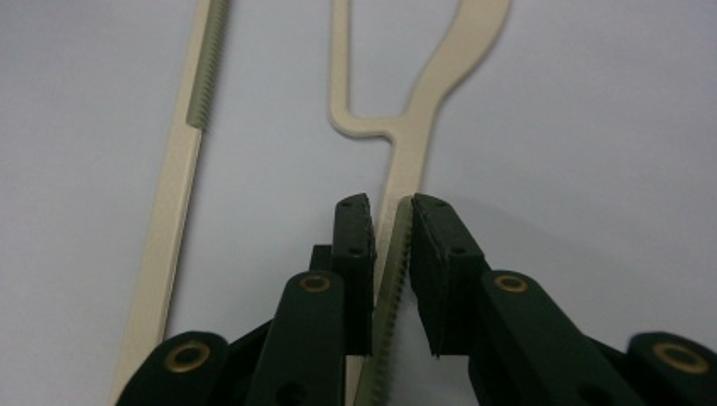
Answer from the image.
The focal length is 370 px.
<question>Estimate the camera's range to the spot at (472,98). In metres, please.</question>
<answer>0.110 metres.</answer>
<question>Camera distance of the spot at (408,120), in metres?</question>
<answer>0.107 metres.</answer>
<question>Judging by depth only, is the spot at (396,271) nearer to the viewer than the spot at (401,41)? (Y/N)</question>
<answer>Y.</answer>
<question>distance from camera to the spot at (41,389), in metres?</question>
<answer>0.089 metres.</answer>
